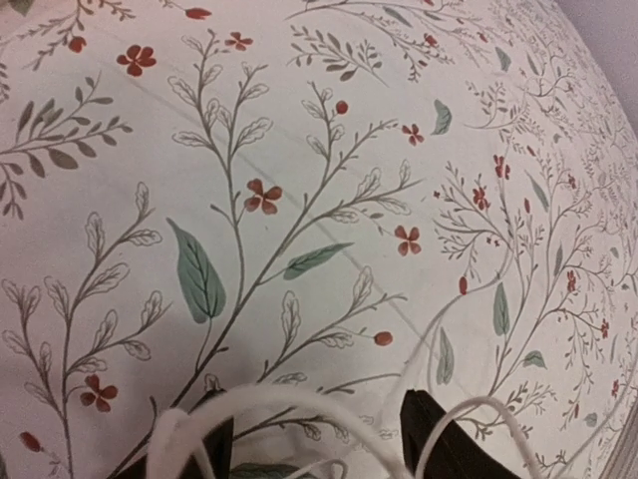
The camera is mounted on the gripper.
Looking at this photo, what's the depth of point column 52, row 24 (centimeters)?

10.1cm

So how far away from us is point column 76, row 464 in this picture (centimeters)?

7.2cm

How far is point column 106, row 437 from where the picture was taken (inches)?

3.1in

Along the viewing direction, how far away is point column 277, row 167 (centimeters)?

12.5cm

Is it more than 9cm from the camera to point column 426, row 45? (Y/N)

Y

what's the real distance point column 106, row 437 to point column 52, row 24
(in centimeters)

16.9cm

